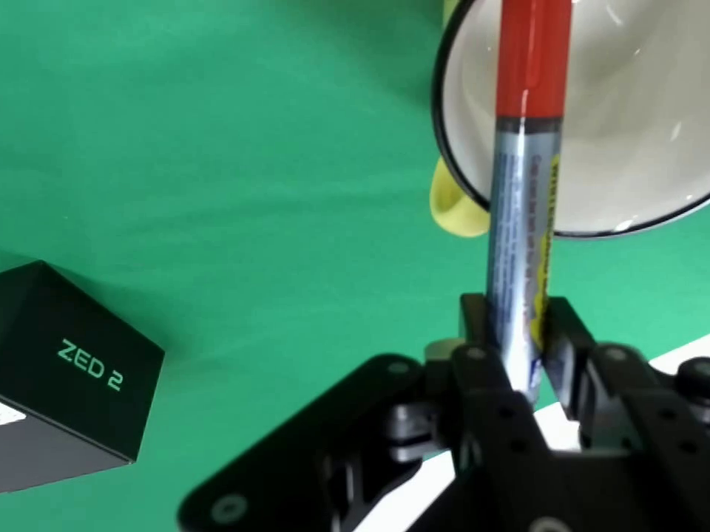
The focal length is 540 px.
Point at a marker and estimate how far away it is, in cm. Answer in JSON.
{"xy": [524, 200], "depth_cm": 14.0}
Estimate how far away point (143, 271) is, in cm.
30.9
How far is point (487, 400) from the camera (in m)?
0.101
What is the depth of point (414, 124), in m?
0.251
